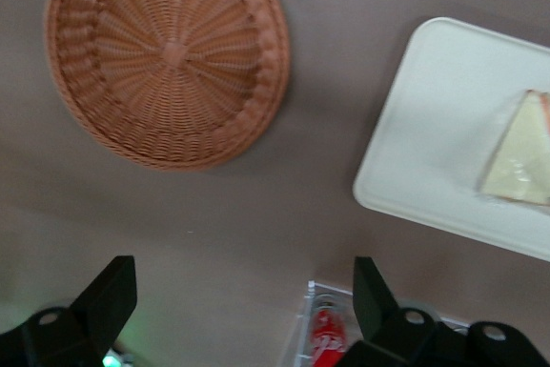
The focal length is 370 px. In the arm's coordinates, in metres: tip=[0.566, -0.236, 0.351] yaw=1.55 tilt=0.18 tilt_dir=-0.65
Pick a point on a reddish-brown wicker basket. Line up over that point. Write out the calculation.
Reddish-brown wicker basket: pixel (168, 42)
Where the gripper would land: (291, 102)
Gap right in the picture: about -0.159 m
Gap up in the picture: about 0.079 m
Picture right, in the arm's axes = (cos(yaw), sin(yaw)) = (cos(1.55), sin(1.55)) = (0.021, 1.000)
Picture up, in the arm's axes = (-sin(yaw), cos(yaw)) = (-1.000, 0.021)
Move = gap right * picture right + gap up * picture up = -0.159 * (0.021, 1.000) + 0.079 * (-1.000, 0.021) = (-0.082, -0.157) m
Target = tip + move = (0.566, -0.236) + (-0.082, -0.157) = (0.484, -0.393) m
Distance to move = sqrt((-0.082)^2 + (-0.157)^2) = 0.177 m
Already lined up (within 0.02 m)? 0.177 >= 0.02, so no
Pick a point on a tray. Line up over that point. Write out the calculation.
Tray: pixel (424, 149)
Where the gripper would land: (291, 102)
Gap right in the picture: about 0.178 m
Gap up in the picture: about -0.062 m
Picture right, in the arm's axes = (cos(yaw), sin(yaw)) = (cos(1.55), sin(1.55)) = (0.021, 1.000)
Picture up, in the arm's axes = (-sin(yaw), cos(yaw)) = (-1.000, 0.021)
Move = gap right * picture right + gap up * picture up = 0.178 * (0.021, 1.000) + (-0.062) * (-1.000, 0.021) = (0.066, 0.177) m
Target = tip + move = (0.566, -0.236) + (0.066, 0.177) = (0.632, -0.059) m
Distance to move = sqrt(0.066^2 + 0.177^2) = 0.189 m
Already lined up (within 0.02 m)? 0.189 >= 0.02, so no
